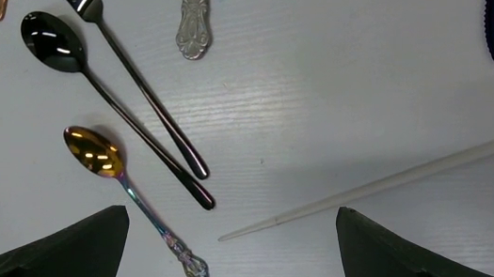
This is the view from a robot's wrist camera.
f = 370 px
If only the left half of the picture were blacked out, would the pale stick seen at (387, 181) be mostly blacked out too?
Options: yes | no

no

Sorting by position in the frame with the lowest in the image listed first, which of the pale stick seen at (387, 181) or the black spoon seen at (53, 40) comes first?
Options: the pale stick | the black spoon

the pale stick

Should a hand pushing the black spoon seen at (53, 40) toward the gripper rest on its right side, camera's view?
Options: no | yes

no

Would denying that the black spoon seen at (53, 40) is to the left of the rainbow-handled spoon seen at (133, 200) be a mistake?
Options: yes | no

yes

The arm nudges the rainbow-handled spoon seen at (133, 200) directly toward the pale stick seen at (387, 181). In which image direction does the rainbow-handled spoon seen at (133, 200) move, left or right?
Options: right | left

right

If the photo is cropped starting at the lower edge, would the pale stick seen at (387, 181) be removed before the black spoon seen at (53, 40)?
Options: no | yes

yes

